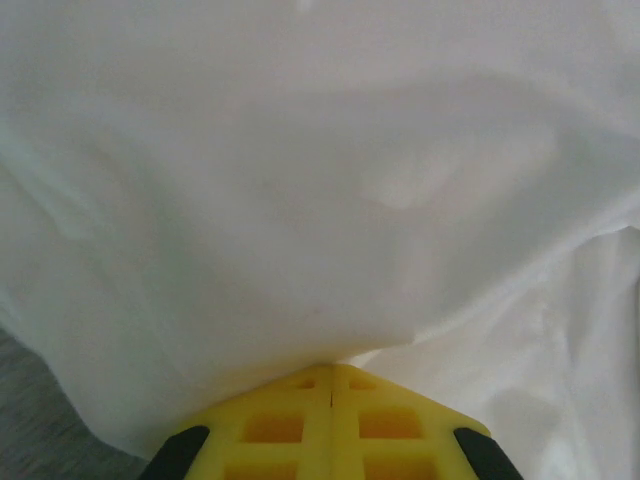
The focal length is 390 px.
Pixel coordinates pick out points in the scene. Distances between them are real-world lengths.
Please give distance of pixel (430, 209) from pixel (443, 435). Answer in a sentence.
The actual distance between pixel (430, 209) and pixel (443, 435) is close to 0.064 m.
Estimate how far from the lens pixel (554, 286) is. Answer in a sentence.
Along the camera's viewing axis, pixel (554, 286) is 0.129 m out.
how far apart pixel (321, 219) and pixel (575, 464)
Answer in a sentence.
Taking depth into account, pixel (321, 219) and pixel (575, 464) are 0.120 m apart.
